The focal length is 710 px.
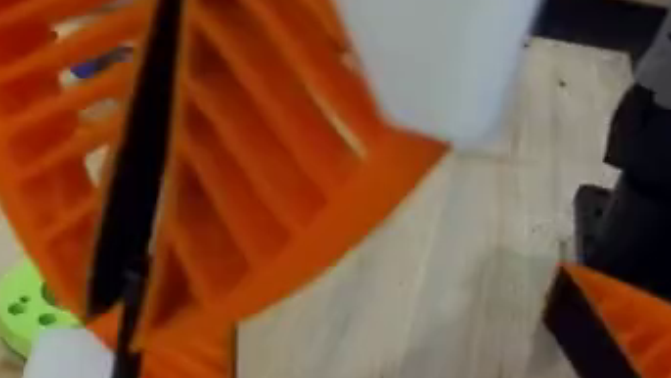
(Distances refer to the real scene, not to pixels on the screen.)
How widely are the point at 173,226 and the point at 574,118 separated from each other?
2.231 feet

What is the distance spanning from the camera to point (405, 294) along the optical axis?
18.21 inches

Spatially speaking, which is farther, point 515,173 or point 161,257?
point 515,173

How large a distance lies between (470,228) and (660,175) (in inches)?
5.25

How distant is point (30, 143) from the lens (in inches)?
4.91

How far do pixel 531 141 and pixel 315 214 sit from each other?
59.7cm

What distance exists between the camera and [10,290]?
37.1 cm

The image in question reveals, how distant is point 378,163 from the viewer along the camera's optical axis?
10.7 centimetres

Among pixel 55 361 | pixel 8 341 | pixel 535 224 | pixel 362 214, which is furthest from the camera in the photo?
pixel 535 224

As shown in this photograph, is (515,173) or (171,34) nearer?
(171,34)

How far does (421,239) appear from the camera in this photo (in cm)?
51.9

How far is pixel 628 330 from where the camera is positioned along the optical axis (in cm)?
18.4

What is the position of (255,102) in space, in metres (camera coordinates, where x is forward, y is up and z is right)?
(0.114, 0.014, -0.013)

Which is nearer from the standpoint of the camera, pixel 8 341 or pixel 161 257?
pixel 161 257

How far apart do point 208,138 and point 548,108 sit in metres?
0.68

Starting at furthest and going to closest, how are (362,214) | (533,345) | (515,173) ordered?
(515,173) > (533,345) > (362,214)

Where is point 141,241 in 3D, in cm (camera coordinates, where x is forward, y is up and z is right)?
(13.3, -1.0, -3.7)

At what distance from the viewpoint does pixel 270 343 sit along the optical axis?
401 millimetres

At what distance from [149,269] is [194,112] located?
3.4 cm

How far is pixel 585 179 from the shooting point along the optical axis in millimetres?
638

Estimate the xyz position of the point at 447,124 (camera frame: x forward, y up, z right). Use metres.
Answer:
(0.100, 0.008, 0.014)

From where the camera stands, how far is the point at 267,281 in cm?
11.9
